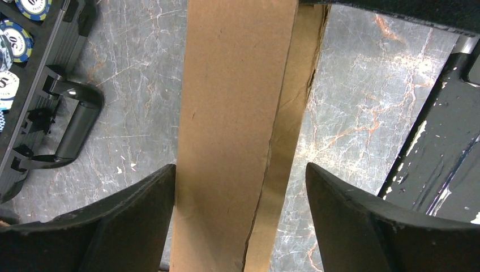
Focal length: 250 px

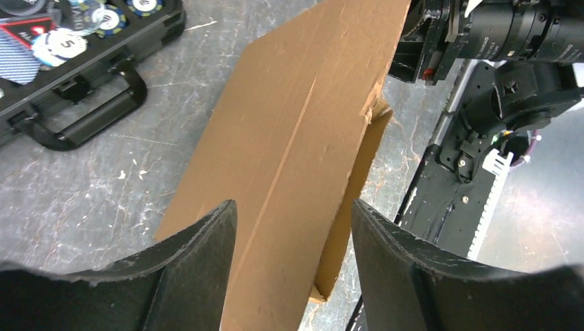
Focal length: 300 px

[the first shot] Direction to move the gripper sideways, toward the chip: left.
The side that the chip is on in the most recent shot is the left.
